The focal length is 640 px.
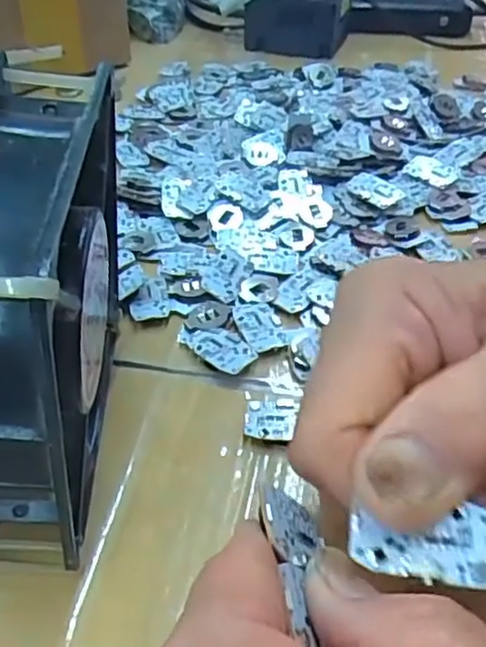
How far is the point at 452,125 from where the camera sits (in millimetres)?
423

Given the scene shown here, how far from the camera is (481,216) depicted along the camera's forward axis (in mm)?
346

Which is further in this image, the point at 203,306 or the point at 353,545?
the point at 203,306

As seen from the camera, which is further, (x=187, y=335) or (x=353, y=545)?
(x=187, y=335)

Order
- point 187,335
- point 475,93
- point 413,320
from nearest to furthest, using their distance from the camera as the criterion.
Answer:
point 413,320
point 187,335
point 475,93

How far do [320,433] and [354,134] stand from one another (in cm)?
28.3

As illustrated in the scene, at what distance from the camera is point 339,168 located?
36.4cm

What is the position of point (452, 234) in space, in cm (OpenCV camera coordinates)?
(10.9, -4.6, 34.0)

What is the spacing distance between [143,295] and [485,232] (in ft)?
0.594

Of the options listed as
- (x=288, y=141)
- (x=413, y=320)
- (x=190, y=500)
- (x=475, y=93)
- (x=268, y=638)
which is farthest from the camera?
(x=475, y=93)

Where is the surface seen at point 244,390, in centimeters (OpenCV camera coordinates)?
(0.0, 2.7, 26.0)

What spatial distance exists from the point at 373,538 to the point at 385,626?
22mm

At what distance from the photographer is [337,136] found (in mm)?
391

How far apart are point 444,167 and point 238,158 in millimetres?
119

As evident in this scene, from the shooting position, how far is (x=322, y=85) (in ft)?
1.450

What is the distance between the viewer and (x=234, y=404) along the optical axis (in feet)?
0.833

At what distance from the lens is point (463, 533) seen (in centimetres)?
13.9

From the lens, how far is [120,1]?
0.473 meters

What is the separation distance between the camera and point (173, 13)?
55.8 centimetres

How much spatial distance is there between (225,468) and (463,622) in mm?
125

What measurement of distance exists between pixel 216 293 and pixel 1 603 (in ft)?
0.502

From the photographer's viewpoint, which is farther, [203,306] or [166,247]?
[166,247]

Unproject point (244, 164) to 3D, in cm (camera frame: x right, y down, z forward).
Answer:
(0.1, -9.1, 37.1)
